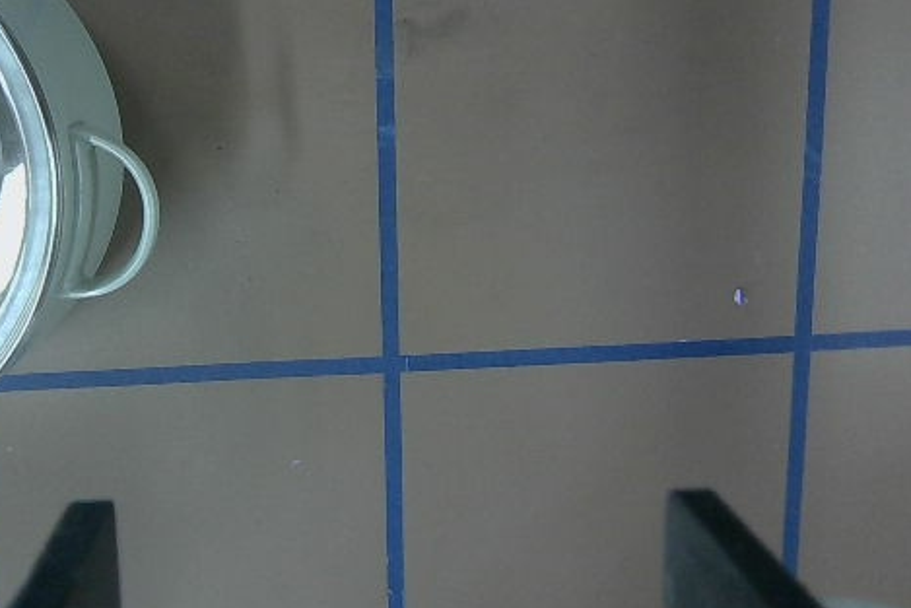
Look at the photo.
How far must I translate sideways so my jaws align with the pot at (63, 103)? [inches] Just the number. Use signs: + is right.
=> -4.7
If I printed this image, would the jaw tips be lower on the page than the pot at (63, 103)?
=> yes
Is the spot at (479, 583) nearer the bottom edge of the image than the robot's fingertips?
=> yes
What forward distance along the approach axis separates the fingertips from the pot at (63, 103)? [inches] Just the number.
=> 8.8
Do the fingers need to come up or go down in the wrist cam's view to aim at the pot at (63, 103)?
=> up
